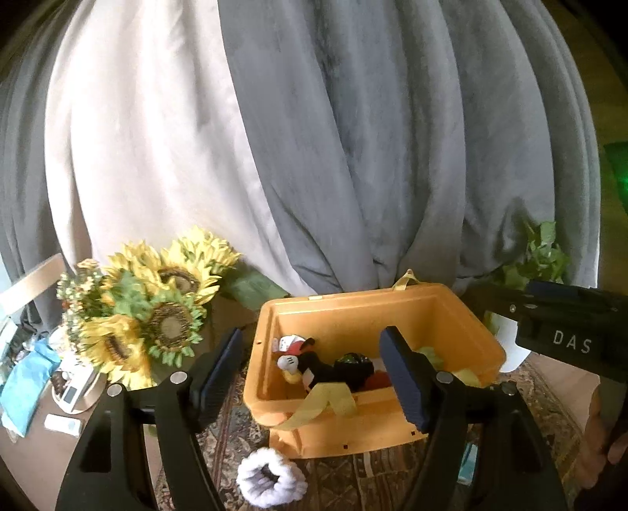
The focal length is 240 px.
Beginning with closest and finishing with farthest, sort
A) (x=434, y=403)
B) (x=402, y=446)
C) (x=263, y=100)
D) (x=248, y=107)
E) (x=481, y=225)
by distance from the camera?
(x=434, y=403) → (x=402, y=446) → (x=263, y=100) → (x=248, y=107) → (x=481, y=225)

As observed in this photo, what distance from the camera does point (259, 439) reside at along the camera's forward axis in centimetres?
27.8

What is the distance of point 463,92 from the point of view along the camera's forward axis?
280 mm

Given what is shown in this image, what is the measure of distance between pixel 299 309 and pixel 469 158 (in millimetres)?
401

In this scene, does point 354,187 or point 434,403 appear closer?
point 434,403

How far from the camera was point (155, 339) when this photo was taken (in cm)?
18.6

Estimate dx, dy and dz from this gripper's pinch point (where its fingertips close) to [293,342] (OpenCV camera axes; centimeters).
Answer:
(-2.7, 7.6, 21.2)

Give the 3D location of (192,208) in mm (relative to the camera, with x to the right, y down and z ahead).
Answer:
(-188, -93, 343)

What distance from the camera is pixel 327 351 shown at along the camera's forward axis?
1.260 feet

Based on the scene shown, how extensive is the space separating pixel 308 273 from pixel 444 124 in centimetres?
36.3

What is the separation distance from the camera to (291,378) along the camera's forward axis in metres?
0.295

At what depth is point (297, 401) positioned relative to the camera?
19.5 centimetres

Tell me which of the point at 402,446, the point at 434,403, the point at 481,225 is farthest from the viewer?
the point at 481,225

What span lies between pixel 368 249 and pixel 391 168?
13.6 centimetres

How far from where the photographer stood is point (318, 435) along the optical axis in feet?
0.789

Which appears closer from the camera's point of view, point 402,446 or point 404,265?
point 402,446

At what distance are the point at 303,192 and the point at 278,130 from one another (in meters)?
0.099

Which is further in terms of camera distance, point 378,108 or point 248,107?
point 248,107

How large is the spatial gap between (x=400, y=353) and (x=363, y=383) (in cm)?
25.2

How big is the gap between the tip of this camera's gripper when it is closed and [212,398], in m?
0.069

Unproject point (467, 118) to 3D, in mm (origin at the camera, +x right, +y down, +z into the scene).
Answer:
(279, -264, 302)

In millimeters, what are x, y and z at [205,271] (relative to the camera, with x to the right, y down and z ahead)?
(-125, 5, 265)

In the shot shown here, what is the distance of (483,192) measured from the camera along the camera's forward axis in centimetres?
34.0

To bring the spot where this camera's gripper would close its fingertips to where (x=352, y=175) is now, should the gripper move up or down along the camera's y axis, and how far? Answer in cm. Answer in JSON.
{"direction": "up", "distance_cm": 16.8}

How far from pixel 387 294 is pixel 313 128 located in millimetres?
262

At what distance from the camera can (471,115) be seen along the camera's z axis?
0.293 meters

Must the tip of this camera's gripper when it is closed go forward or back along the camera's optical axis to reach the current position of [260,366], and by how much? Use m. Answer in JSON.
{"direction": "forward", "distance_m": 0.111}
